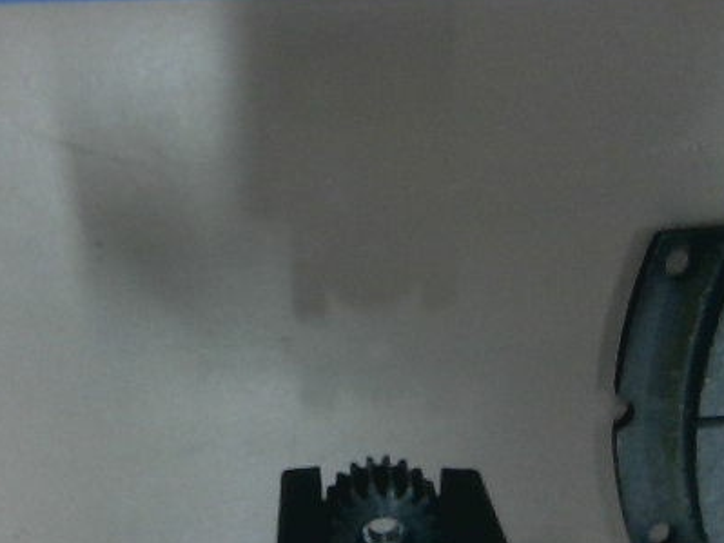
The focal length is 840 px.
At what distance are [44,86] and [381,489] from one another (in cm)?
10.4

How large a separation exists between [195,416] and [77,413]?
2.7 cm

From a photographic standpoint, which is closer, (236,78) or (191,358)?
(236,78)

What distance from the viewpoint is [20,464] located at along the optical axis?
0.198 m

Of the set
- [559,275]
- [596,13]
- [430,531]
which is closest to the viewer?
[430,531]

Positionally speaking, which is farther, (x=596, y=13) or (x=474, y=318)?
(x=474, y=318)

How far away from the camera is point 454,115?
179mm

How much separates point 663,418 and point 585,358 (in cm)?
2.3

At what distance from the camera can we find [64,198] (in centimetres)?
17.6

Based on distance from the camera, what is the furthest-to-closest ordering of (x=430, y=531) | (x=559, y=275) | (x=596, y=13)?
1. (x=559, y=275)
2. (x=596, y=13)
3. (x=430, y=531)

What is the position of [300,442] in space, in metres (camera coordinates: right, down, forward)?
(-0.015, 0.041, 0.205)

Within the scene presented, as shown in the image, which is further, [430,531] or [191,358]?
[191,358]

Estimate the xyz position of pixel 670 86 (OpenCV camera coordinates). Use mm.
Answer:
(66, -40, 182)

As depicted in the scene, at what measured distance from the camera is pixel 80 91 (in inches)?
6.64

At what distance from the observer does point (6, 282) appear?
0.596 ft

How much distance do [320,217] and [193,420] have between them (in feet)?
0.190

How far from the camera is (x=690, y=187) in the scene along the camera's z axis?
192mm

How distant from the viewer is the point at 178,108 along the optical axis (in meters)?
0.172

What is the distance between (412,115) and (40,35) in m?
0.078

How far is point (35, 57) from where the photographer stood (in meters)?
0.165

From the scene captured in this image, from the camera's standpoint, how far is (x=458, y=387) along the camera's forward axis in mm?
204

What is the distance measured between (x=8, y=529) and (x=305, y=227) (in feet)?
0.344

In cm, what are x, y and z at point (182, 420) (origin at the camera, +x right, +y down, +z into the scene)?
(-4.2, 3.5, 19.9)
